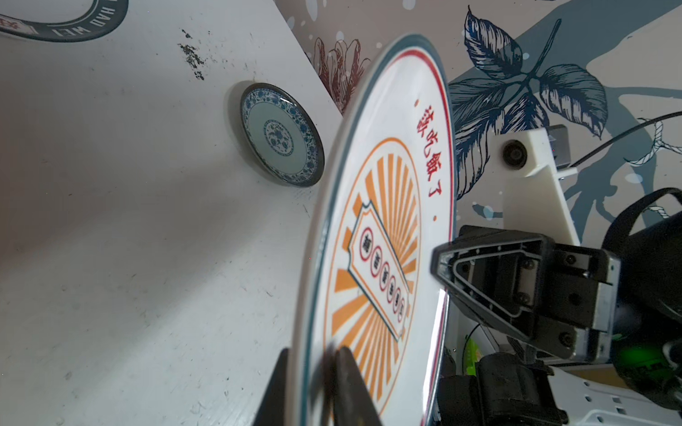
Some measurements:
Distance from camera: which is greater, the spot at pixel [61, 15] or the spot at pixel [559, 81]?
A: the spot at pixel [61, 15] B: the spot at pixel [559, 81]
B
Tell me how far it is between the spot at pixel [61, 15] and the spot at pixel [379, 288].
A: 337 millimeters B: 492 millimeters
A
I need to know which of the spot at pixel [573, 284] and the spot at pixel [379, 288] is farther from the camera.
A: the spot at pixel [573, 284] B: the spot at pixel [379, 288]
A
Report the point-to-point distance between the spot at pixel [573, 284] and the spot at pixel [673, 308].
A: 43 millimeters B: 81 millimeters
B
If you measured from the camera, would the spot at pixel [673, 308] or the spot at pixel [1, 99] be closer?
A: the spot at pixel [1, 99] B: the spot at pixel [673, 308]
A
